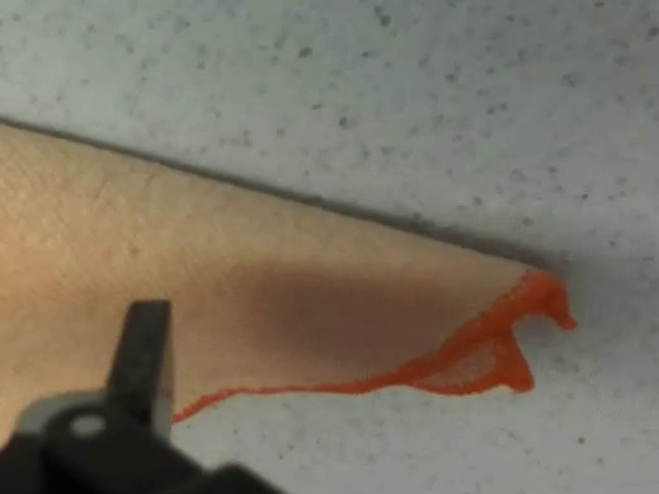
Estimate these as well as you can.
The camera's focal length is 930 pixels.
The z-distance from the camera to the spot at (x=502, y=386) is 25 cm.
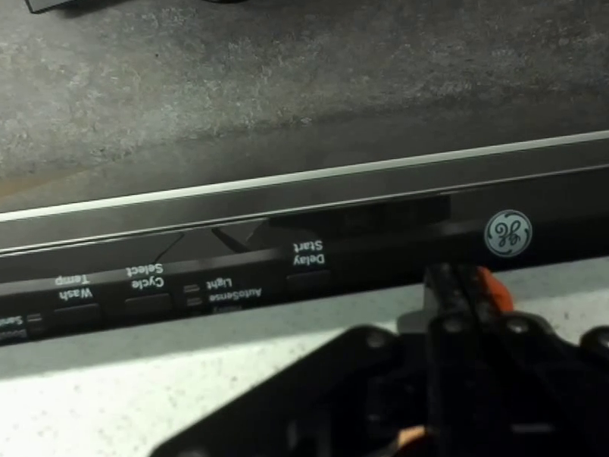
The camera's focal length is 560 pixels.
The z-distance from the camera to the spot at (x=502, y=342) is 12 cm.
